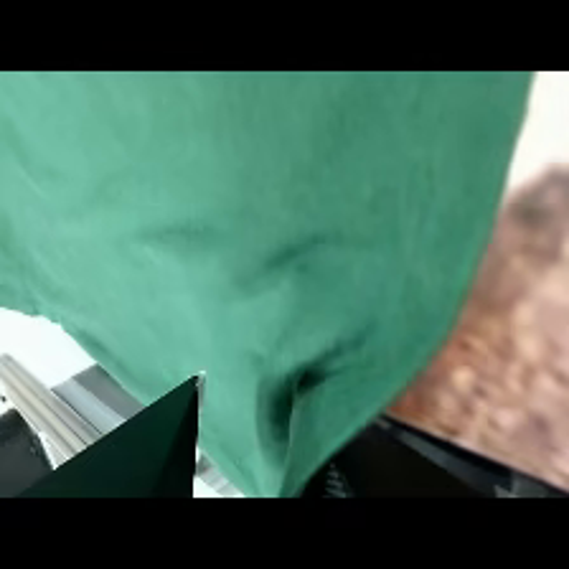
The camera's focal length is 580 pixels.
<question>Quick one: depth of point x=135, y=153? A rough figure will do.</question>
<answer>Roughly 7 in.</answer>
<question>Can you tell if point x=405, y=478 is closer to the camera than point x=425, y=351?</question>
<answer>Yes.</answer>
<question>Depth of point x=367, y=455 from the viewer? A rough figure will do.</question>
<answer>Roughly 5 in.</answer>
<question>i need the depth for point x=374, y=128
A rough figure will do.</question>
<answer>Roughly 4 in.</answer>
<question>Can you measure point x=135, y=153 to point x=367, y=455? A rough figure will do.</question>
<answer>Roughly 5 in.</answer>
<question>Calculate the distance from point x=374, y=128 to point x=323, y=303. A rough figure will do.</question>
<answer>Roughly 2 in.</answer>
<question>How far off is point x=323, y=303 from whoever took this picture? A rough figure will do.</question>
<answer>Roughly 6 in.</answer>
